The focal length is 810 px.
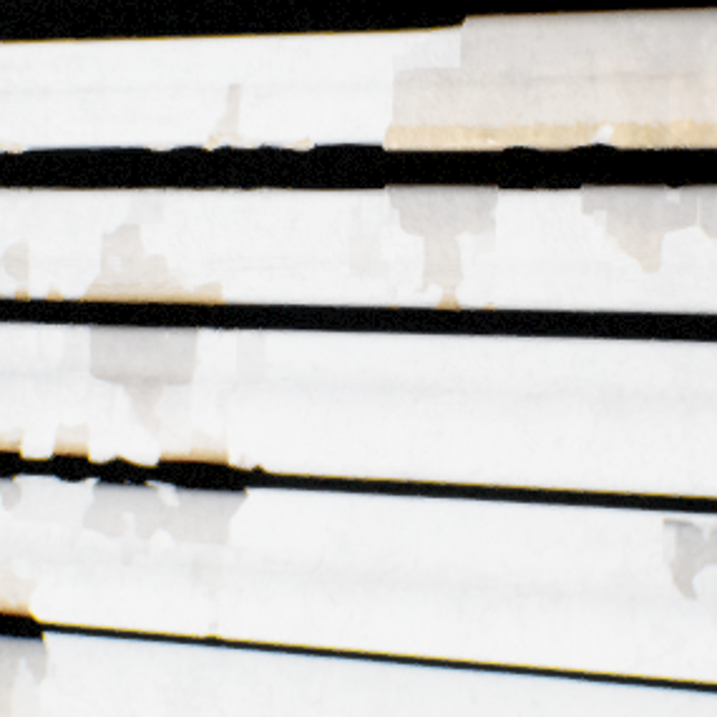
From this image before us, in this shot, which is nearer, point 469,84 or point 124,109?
point 469,84

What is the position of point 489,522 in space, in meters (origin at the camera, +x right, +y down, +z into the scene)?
(0.18, 0.22, 1.11)

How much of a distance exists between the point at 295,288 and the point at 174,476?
0.33 metres

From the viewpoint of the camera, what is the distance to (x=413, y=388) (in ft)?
3.71

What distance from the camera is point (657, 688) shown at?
1.07 m

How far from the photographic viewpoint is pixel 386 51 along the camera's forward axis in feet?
3.68

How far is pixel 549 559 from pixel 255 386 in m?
0.48

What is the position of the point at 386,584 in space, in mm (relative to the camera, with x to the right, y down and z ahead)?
(43, 308, 1147)

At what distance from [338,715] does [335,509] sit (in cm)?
28

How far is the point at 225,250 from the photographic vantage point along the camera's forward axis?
3.89 feet

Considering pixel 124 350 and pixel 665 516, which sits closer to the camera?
pixel 665 516

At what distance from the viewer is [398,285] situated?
3.71 ft

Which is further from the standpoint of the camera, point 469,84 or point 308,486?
point 308,486

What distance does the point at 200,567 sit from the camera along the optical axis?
1210 mm

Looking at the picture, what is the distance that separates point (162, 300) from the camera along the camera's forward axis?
3.97 feet

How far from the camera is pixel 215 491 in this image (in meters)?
1.20

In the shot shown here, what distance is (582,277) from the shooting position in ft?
3.52

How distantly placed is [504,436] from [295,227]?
42cm

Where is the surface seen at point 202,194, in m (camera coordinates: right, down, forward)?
(-0.23, -0.25, 1.19)

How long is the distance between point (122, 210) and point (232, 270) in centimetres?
20

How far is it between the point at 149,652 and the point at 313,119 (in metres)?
0.81
